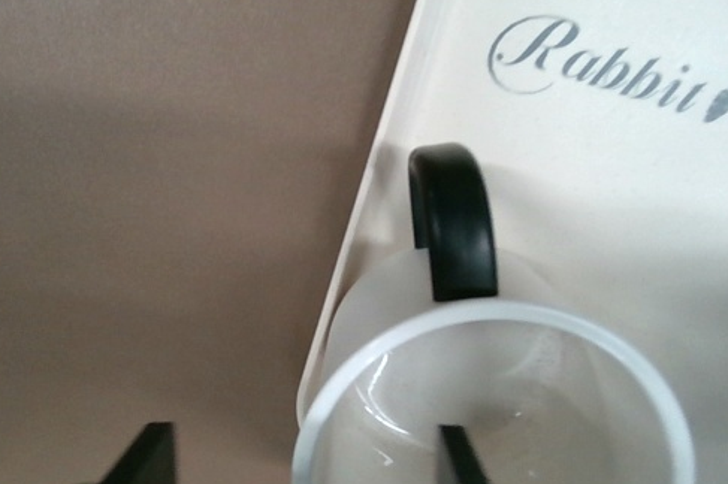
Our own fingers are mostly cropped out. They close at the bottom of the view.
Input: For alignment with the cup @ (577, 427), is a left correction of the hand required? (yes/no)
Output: No.
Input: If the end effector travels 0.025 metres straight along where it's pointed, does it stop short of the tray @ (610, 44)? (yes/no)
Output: Yes.
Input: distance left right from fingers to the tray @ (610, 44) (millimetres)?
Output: 101 millimetres to the right.
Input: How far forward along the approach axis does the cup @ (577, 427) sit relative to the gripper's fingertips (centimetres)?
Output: Approx. 3.0 centimetres.
